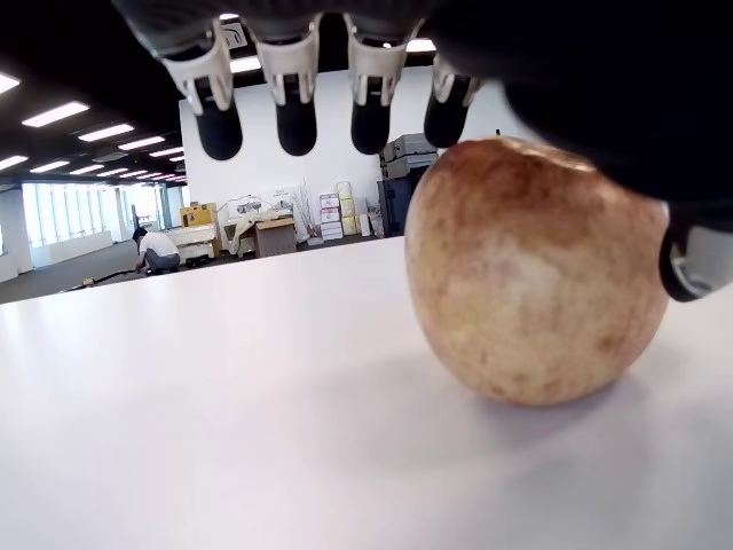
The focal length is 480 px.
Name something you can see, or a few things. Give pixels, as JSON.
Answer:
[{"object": "apple", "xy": [533, 274]}]

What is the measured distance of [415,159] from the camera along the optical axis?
210.76 inches
